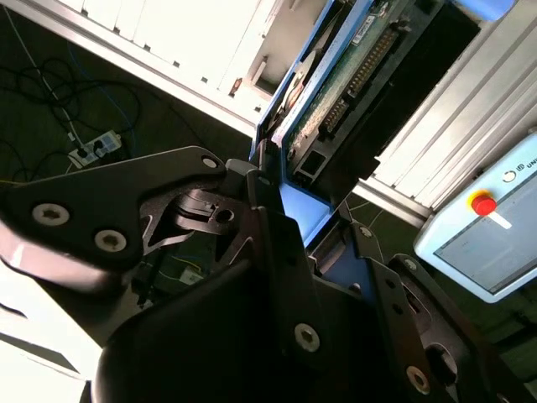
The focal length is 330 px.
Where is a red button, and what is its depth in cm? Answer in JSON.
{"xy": [483, 205], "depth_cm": 46.3}
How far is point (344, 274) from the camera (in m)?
0.113
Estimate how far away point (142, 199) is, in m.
0.083
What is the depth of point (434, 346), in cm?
10.3
